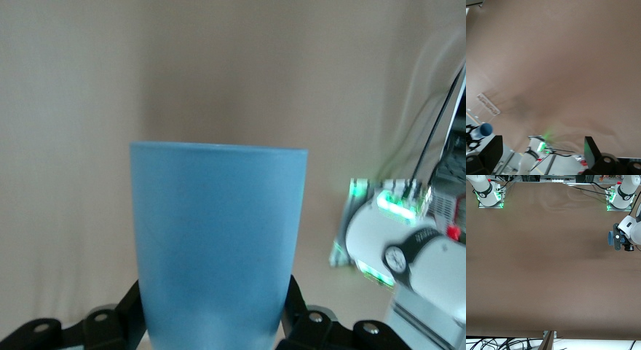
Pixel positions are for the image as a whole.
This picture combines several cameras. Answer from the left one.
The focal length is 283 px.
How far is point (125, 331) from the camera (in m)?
0.116
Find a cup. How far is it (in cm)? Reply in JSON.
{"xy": [217, 244], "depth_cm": 9.6}
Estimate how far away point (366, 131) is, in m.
0.530
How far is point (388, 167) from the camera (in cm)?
58.2
